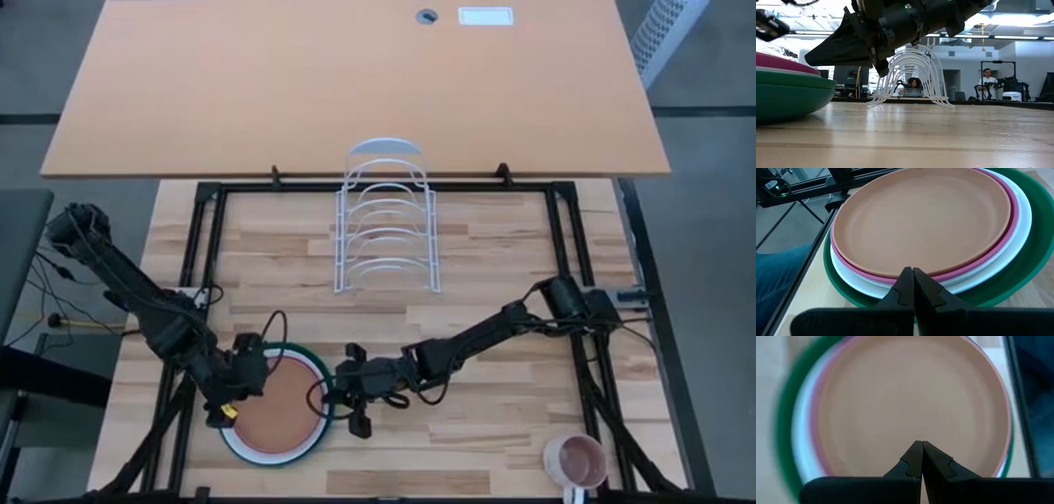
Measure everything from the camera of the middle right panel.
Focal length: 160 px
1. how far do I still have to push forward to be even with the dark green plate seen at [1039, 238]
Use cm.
Around 3.4cm to go.
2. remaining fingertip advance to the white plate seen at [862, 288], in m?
About 0.022m, forward only.
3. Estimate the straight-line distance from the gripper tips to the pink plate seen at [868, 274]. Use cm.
4.5cm.
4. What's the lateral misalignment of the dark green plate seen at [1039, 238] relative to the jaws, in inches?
From here, 4.3in right.
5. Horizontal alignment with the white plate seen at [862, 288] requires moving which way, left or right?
Left, no doubt.
